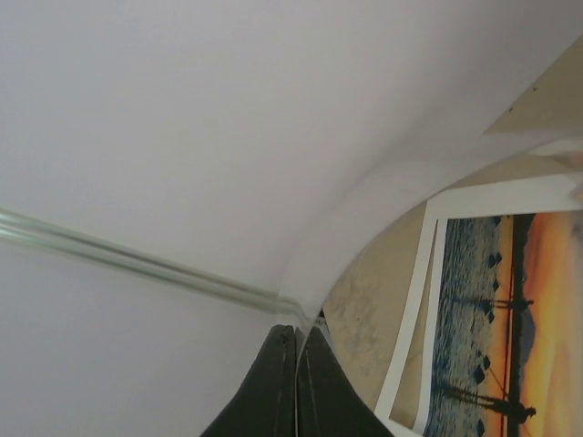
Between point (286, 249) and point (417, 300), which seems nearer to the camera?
point (417, 300)

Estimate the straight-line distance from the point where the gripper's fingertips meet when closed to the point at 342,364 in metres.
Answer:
0.584

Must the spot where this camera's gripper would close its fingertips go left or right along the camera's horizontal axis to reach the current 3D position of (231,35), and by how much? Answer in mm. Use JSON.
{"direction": "left", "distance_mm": 72}

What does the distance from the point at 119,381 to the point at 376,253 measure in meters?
0.451

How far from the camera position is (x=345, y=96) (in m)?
0.481

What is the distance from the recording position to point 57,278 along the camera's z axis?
1.621 ft

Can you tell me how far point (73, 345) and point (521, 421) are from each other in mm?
531

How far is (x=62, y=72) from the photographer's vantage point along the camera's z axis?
401 millimetres

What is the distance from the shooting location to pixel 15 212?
0.502 metres

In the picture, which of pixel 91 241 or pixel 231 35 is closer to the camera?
pixel 231 35

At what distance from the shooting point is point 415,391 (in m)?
0.493

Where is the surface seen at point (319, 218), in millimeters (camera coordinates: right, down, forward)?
(45, -1, 612)

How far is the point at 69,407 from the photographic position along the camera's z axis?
396mm

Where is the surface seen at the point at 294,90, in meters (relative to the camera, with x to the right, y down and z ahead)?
(0.002, -0.168, 0.463)

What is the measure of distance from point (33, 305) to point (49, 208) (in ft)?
0.459

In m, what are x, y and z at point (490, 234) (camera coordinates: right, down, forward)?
(0.272, 0.020, 0.486)

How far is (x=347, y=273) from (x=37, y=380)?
1.657 ft

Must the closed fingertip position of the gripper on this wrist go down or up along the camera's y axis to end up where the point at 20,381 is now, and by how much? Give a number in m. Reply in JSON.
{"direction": "down", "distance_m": 0.144}

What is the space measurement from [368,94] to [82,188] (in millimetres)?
420

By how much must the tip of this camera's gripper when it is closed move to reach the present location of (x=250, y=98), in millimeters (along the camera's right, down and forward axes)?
(-57, -190, 364)

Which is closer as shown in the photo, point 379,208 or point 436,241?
point 436,241

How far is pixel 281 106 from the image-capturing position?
1.552 ft

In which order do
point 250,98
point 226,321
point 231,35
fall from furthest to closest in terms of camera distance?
1. point 226,321
2. point 250,98
3. point 231,35

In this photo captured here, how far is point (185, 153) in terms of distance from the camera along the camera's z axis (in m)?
0.492

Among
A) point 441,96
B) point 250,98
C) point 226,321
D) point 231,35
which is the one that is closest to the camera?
point 231,35

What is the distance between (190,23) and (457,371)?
0.532 meters

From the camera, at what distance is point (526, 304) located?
0.417m
